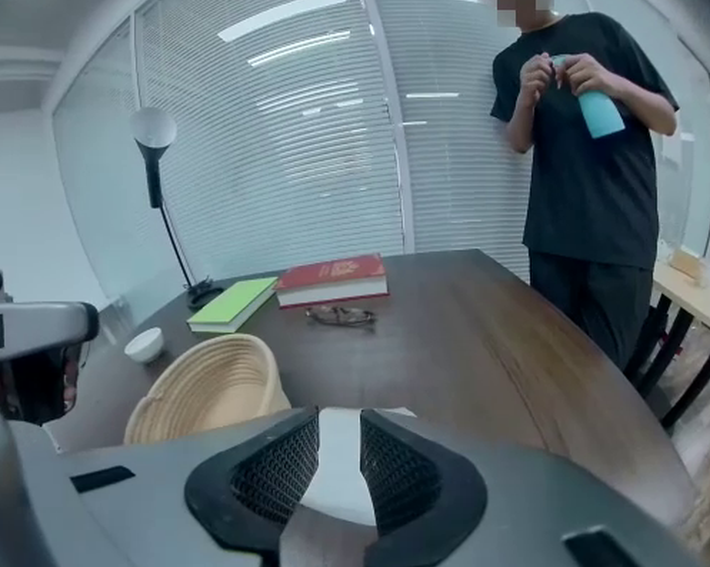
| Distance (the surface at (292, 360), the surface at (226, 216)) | 0.795 m |
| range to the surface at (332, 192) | 0.781 m |
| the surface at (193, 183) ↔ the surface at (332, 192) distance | 0.629 m |
